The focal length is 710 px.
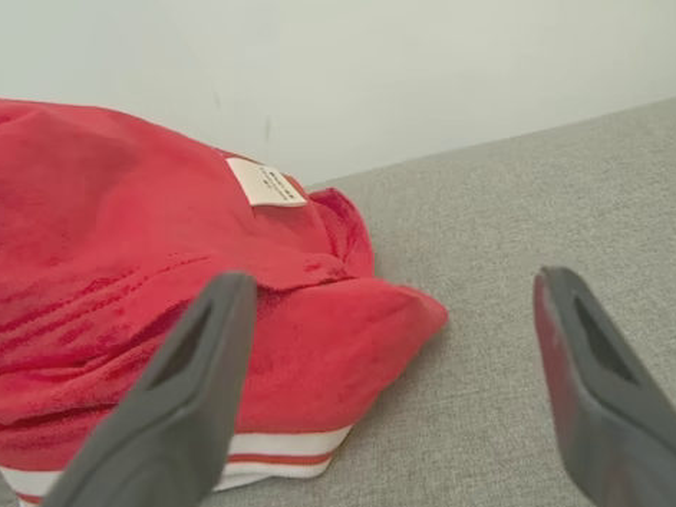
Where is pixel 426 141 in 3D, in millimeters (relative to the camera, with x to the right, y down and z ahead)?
(82, -99, 622)

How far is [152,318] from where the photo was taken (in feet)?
0.685

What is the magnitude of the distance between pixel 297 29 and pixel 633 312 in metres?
0.424

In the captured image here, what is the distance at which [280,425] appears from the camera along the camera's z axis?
22.2 cm

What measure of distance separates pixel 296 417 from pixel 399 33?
1.431 ft

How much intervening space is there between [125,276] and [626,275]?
0.621ft

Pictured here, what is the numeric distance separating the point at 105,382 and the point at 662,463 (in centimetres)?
16.9

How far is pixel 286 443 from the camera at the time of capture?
224 millimetres

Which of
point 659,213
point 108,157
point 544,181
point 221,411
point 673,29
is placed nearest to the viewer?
point 221,411

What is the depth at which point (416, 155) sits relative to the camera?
0.628 meters

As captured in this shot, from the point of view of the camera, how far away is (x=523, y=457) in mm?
213

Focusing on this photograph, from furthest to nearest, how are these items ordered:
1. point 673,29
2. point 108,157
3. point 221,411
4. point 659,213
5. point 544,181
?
point 673,29, point 544,181, point 659,213, point 108,157, point 221,411

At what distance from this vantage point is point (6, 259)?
8.42 inches

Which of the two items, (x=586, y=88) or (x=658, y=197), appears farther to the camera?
(x=586, y=88)

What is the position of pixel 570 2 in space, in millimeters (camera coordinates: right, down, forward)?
(191, -205, 559)

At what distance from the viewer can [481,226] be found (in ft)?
1.117

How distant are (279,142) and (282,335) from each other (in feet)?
1.403

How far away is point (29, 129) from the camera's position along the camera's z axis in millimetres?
233

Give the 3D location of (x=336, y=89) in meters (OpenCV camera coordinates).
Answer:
(0.002, -0.140, 0.611)

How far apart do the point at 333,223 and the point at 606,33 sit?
37.2cm

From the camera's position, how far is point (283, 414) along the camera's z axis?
0.728ft

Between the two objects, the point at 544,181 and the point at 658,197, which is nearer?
the point at 658,197

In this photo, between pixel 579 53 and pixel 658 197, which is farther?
pixel 579 53
